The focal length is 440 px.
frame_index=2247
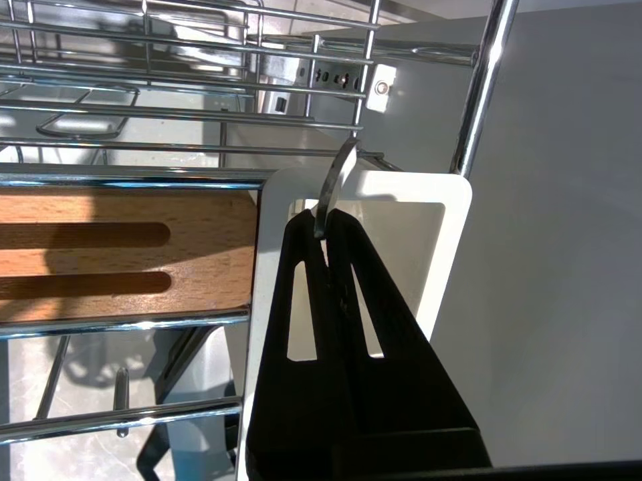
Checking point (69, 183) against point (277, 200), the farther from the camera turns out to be point (277, 200).
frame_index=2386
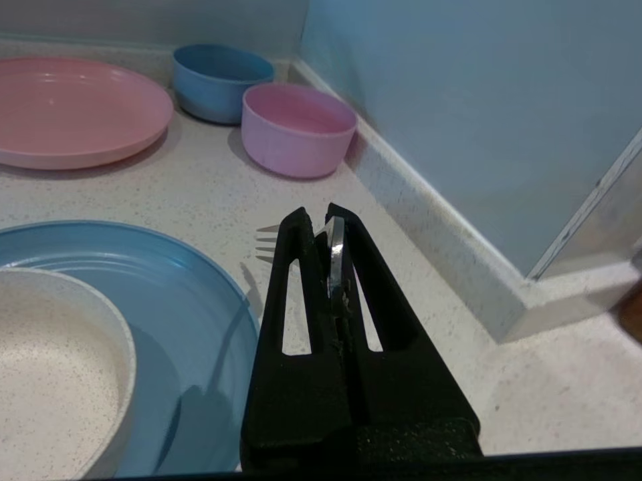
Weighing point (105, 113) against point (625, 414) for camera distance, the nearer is point (625, 414).
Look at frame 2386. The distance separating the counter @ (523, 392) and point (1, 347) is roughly 28.1cm.
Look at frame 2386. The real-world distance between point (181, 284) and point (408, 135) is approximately 22.1cm.
